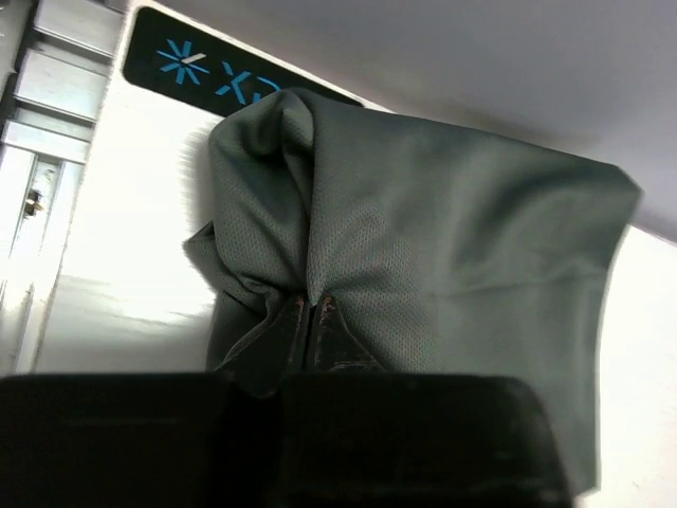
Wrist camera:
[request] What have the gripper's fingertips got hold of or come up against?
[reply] dark grey-green fabric
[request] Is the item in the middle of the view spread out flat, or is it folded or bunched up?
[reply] folded, and bunched up on the left
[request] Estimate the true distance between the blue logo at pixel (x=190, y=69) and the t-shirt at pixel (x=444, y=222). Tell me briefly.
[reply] I'd say 12.5 centimeters.
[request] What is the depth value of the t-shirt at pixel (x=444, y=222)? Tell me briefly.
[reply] I'd say 18.4 centimeters.
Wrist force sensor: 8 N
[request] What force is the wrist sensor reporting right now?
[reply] 8 N
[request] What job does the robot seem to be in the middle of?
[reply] It seems to be handling or folding a piece of fabric on a white surface.
